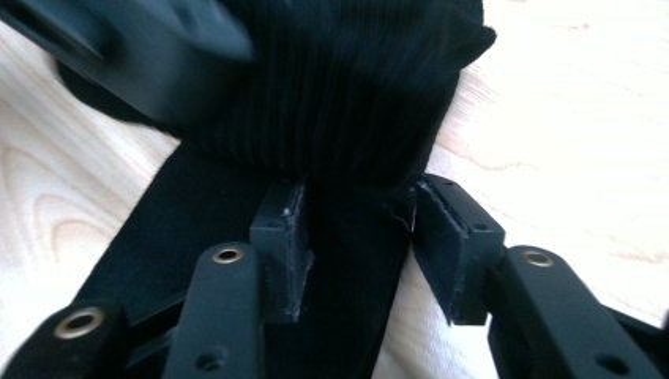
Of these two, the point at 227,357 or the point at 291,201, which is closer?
the point at 227,357

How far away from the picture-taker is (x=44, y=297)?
10.4 centimetres

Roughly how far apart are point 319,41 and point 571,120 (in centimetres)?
12.3

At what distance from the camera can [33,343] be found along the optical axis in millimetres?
46

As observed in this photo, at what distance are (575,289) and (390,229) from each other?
0.164 ft

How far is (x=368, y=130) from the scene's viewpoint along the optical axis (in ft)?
0.251

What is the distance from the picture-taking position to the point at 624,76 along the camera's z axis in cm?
15.0

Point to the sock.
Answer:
[347, 103]

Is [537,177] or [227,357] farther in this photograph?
[537,177]

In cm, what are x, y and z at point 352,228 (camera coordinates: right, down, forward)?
(0.5, 1.1, 9.9)

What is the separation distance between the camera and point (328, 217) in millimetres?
99

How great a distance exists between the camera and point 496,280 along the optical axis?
0.062 m

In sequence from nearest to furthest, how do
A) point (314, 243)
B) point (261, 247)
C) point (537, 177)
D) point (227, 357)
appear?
1. point (227, 357)
2. point (261, 247)
3. point (314, 243)
4. point (537, 177)

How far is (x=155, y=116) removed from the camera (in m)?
0.063

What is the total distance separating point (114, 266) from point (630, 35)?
235 millimetres

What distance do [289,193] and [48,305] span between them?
85mm

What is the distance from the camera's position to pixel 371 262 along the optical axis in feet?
0.310

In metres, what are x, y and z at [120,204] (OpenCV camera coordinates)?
(-0.075, 0.005, 0.120)
